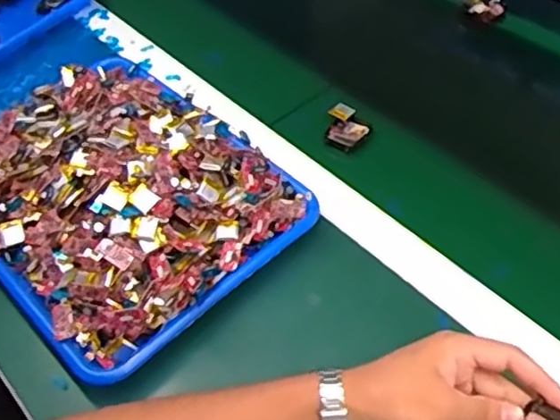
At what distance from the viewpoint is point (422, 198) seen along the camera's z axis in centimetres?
59.9

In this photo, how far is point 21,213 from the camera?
0.57 m

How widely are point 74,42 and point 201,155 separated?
1.030 feet

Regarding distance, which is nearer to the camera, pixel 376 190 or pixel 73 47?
pixel 376 190

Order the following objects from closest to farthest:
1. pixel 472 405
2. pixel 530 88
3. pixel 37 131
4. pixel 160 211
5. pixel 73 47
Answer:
pixel 472 405
pixel 160 211
pixel 37 131
pixel 73 47
pixel 530 88

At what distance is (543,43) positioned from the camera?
839 mm

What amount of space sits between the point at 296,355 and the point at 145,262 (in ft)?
0.47

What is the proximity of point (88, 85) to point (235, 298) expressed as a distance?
0.26m

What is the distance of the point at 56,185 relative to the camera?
0.57m

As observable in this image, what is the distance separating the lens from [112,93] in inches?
24.77

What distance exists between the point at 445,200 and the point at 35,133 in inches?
14.83

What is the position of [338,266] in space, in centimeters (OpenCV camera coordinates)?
(4.9, 4.7, 55.4)

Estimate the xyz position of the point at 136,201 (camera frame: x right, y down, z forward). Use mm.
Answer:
(-116, -7, 532)

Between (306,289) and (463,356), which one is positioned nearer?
(463,356)

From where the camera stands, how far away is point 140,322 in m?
0.51

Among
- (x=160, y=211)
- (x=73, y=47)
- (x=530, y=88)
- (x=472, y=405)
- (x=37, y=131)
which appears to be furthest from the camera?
(x=530, y=88)

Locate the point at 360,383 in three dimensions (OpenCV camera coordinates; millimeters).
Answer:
(52, 113, 436)

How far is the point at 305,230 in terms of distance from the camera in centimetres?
56.3

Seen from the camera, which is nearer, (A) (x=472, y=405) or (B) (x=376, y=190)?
(A) (x=472, y=405)

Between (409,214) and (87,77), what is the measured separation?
33.6cm

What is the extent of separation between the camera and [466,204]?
1.913 feet

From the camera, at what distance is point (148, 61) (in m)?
0.75

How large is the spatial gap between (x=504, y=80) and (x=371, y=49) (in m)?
0.86
